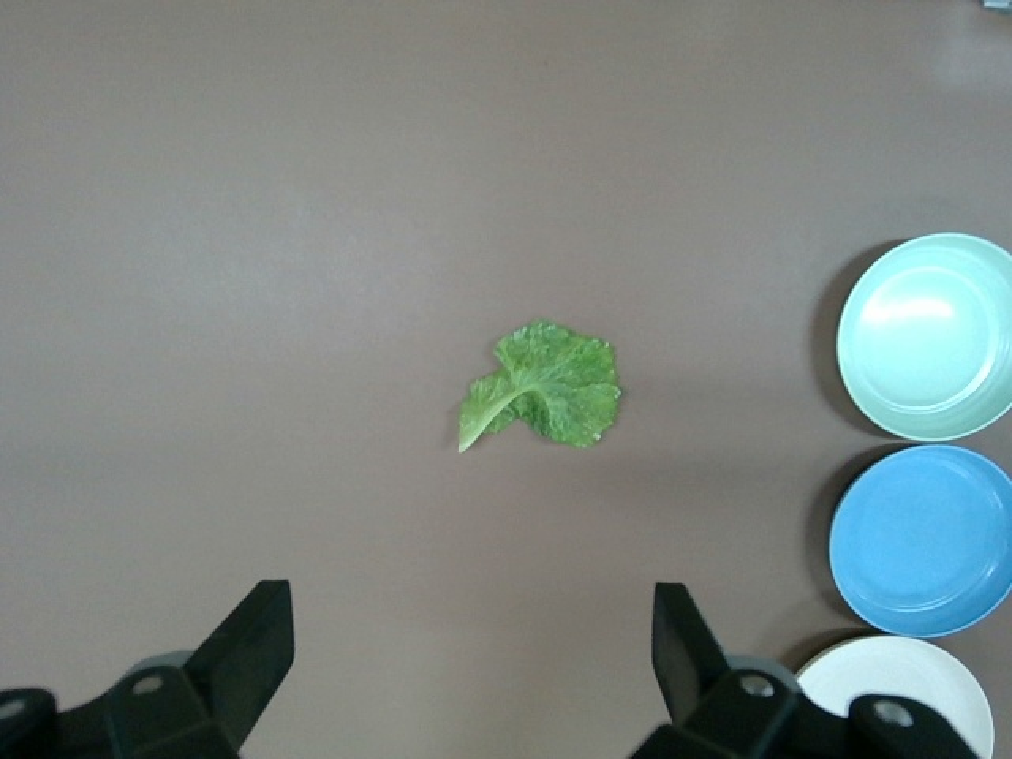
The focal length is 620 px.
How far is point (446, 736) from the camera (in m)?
0.641
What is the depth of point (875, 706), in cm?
9.8
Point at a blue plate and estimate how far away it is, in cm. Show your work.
Pixel: (922, 525)
Edge pixels: (920, 446), (920, 636)
Apparent span = 636 - 446 = 190 px
Actual span ≈ 19.4 cm
Depth = focal length · actual span / apparent span = 620 · 19.4 / 190 = 63.3 cm
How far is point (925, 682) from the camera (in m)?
0.618
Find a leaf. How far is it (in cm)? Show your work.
Pixel: (557, 380)
Edge pixels: (469, 387), (616, 381)
Apparent span = √((616 - 469)² + (387 - 381)²) = 147 px
Actual span ≈ 14.4 cm
Depth = focal length · actual span / apparent span = 620 · 14.4 / 147 = 60.7 cm
